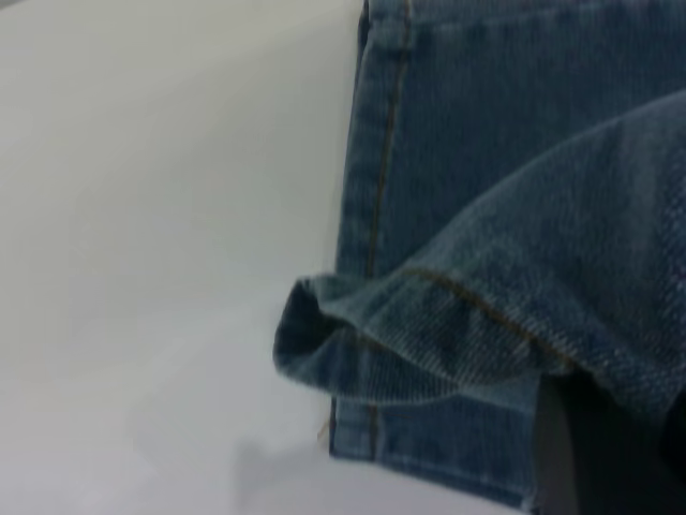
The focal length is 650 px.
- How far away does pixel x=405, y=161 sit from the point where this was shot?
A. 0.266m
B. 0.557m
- A
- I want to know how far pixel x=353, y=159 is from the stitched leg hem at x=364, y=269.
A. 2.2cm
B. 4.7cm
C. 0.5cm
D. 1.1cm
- B
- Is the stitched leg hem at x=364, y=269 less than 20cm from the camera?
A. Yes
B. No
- B
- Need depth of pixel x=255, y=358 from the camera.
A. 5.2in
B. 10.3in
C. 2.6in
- B
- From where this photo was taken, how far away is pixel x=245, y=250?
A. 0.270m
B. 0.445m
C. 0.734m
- A
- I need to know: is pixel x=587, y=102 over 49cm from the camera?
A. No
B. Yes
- A
